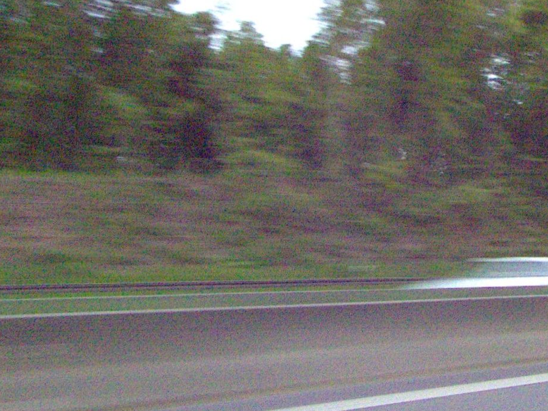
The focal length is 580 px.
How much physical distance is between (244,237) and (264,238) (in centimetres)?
129

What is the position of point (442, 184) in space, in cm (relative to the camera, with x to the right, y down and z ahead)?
(1361, -167, 4590)

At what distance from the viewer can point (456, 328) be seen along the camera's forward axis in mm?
6702

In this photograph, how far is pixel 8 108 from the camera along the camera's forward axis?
212 ft

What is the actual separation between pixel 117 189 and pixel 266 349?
2706cm

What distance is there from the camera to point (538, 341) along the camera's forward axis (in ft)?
23.3

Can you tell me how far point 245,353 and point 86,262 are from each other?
75.7 feet

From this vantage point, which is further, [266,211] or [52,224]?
[266,211]

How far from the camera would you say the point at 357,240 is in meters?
35.7

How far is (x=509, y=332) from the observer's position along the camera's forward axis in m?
7.04

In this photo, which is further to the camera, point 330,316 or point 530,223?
point 530,223

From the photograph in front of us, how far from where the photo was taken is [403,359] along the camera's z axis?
6360mm

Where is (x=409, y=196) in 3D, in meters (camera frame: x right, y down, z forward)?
(9.22, -0.62, 39.14)

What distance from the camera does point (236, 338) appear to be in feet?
18.9

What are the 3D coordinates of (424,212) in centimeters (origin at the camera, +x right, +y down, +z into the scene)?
(1058, 43, 4016)

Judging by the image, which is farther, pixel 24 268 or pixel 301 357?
pixel 24 268

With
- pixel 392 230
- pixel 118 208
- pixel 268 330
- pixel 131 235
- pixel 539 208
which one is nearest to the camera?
pixel 268 330

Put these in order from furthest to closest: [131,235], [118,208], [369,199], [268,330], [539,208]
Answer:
[539,208], [369,199], [118,208], [131,235], [268,330]

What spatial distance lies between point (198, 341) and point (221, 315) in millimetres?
315

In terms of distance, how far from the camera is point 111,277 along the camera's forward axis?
26.6m

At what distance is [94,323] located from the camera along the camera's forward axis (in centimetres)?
531

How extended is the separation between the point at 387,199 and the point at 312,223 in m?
7.77

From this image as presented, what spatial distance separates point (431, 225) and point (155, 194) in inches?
709
